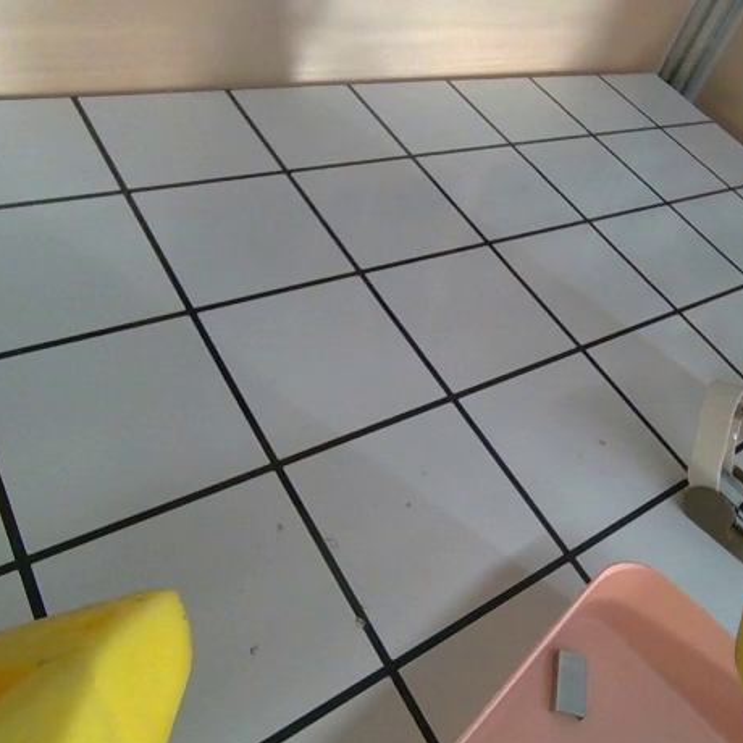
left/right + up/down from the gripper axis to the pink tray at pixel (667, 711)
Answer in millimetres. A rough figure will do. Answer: right 87 mm, down 164 mm
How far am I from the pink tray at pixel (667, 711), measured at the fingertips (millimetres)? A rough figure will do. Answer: approx 215 mm
